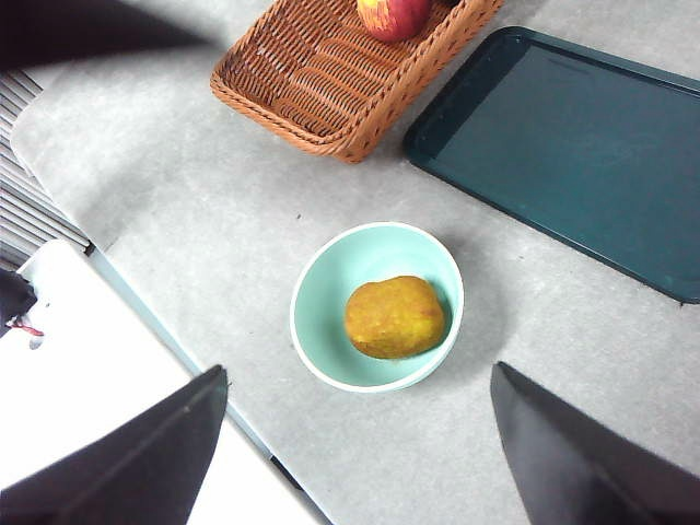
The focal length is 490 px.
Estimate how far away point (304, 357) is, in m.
0.33
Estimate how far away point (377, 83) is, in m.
0.48
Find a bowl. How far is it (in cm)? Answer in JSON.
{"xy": [375, 251], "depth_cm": 37.8}
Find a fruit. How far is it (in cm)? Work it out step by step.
Location: (395, 317)
Edge pixels: (346, 327), (440, 309)
Size in pixels = √((440 − 346)² + (327 − 309)²) = 96 px
Actual size ≈ 6.6 cm
Distance from the camera = focal length × actual size / size in pixels = 490 × 6.6 / 96 = 33.7 cm
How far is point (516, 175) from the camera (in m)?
0.39
